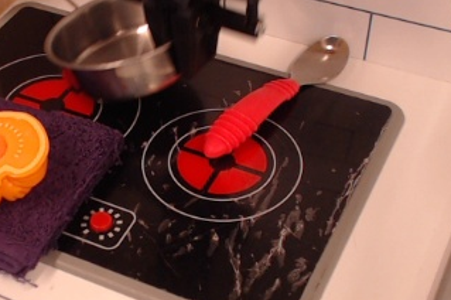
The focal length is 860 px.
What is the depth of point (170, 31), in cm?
49.2
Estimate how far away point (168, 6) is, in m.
0.48
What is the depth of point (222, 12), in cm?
46.2
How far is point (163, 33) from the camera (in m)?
0.49
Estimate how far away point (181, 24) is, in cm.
47.1
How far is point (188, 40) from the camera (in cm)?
47.7
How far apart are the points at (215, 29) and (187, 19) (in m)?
0.03
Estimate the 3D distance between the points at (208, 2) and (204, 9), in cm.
0.5
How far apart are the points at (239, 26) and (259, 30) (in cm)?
1.1
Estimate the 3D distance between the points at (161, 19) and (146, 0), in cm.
1.3
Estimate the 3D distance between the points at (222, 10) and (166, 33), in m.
0.04
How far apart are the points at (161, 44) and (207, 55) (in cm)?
2.8
